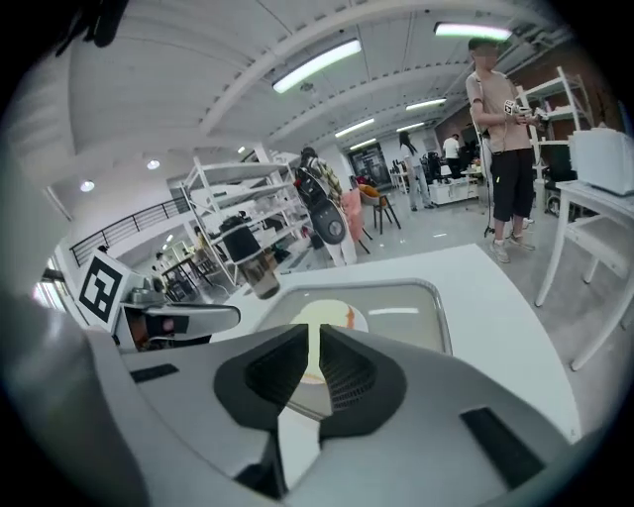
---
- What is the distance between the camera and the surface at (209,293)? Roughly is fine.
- Approximately 2.3 m.
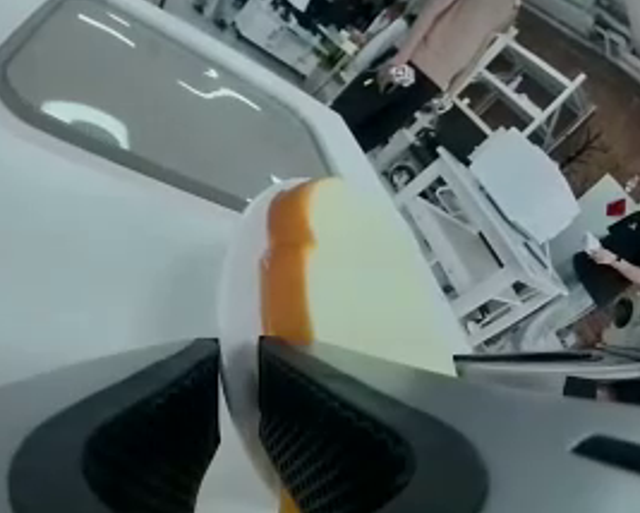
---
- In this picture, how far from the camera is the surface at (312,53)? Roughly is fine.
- Approximately 3.5 m.
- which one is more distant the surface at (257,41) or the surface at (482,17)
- The surface at (257,41).
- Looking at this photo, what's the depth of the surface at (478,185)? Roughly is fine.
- Approximately 1.5 m.
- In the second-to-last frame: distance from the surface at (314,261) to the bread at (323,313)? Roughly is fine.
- Approximately 2.1 m.
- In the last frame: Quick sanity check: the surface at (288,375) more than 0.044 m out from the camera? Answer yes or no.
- Yes.
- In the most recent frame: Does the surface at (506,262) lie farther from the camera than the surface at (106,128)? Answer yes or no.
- Yes.
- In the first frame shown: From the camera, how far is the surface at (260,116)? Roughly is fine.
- Approximately 2.3 m.
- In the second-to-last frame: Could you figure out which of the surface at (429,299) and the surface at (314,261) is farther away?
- The surface at (314,261).
